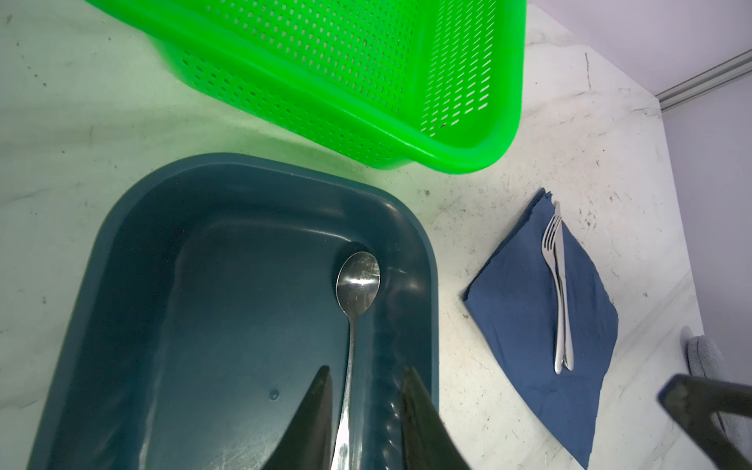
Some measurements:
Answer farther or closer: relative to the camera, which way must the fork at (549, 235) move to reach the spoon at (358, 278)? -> closer
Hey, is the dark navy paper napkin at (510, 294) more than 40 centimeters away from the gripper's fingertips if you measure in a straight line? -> no
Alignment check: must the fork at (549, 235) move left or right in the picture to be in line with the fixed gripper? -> left
